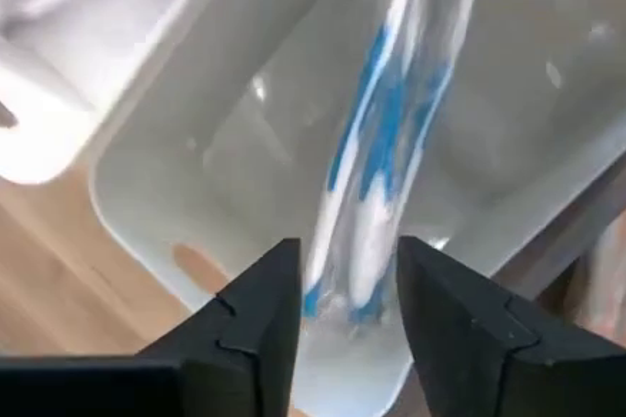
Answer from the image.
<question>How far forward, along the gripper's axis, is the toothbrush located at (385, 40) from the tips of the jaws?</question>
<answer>Approx. 0.067 meters.</answer>
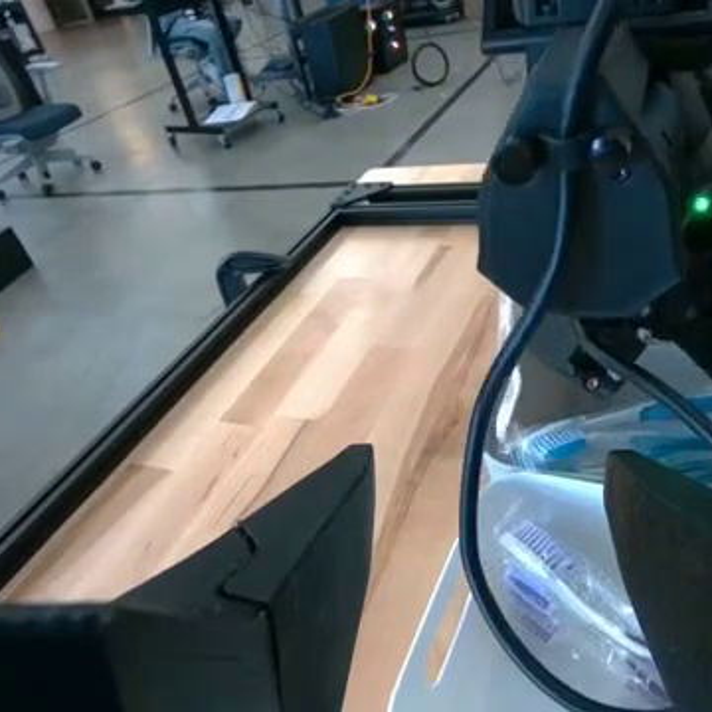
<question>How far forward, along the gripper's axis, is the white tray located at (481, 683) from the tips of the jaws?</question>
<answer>Approx. 0.117 meters.</answer>
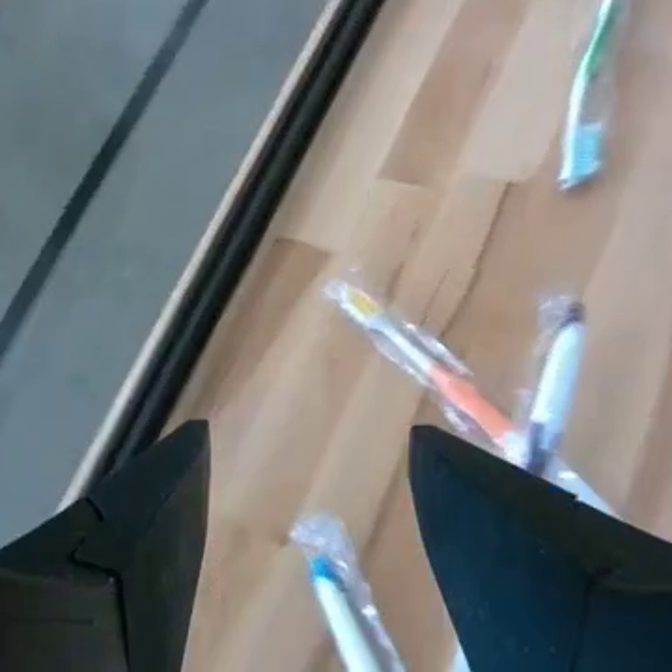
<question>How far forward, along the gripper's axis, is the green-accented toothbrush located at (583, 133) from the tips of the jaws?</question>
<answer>Approx. 0.239 meters.</answer>
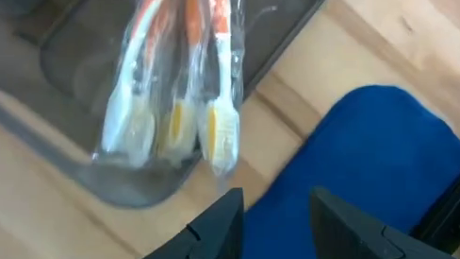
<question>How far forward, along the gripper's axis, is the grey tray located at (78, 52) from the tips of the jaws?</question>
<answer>Approx. 0.112 meters.</answer>
